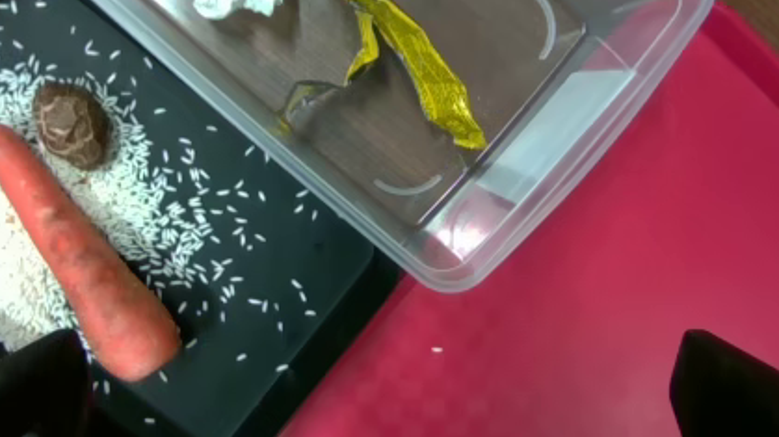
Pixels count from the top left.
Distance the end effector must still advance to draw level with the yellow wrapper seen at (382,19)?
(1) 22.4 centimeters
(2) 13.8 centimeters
1

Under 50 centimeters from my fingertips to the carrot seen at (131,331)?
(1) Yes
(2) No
1

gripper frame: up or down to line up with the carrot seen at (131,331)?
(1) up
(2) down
2

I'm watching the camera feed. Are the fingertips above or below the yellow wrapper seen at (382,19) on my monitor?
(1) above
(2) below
2

